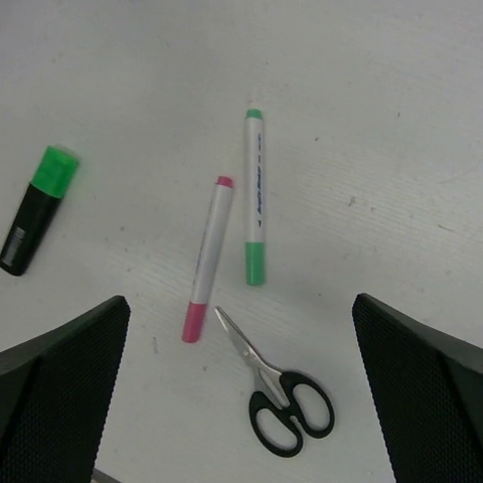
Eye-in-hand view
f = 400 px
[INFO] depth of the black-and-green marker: 30.0 cm
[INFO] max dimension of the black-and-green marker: 10.6 cm
